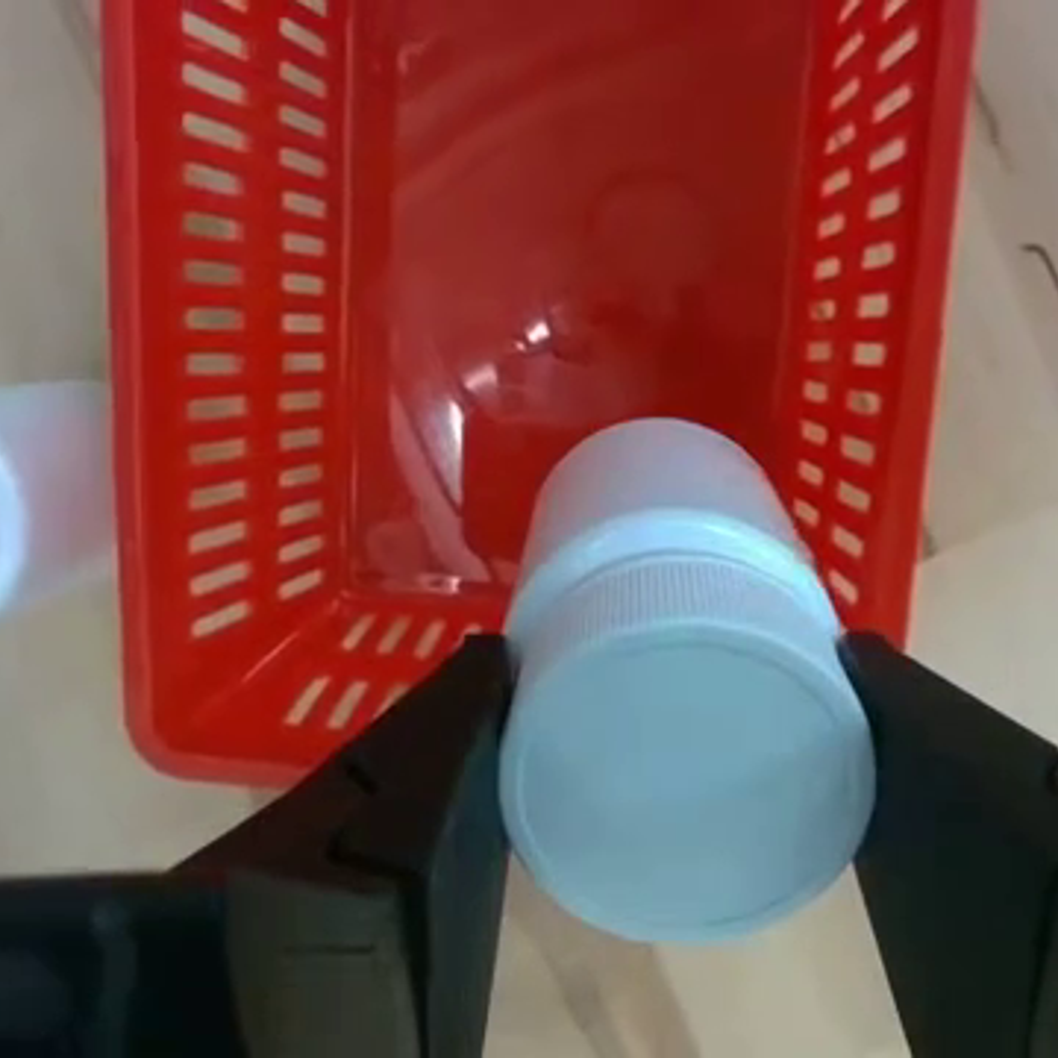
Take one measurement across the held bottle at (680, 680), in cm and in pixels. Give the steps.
Physical size ≈ 3.2 cm
Edge pixels: (515, 680), (847, 680)
Size in the image = 847 - 515 = 332 px
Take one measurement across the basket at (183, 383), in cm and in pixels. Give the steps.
Physical size ≈ 11.3 cm
Edge pixels: (116, 393), (933, 393)
Size in the image = 933 - 116 = 817 px
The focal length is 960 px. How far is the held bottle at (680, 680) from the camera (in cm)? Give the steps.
Distance from the camera = focal length × physical size / size in the image = 960 × 3.2 / 332 = 9.3 cm
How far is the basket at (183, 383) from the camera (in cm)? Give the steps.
Distance from the camera = focal length × physical size / size in the image = 960 × 11.3 / 817 = 13.3 cm
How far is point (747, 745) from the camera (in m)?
0.091
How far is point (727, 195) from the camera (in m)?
0.177
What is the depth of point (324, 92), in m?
0.173
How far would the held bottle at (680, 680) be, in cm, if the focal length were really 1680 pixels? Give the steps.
Distance from the camera = focal length × physical size / size in the image = 1680 × 3.2 / 332 = 16.2 cm
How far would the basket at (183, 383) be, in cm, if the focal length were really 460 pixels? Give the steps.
Distance from the camera = focal length × physical size / size in the image = 460 × 11.3 / 817 = 6.4 cm
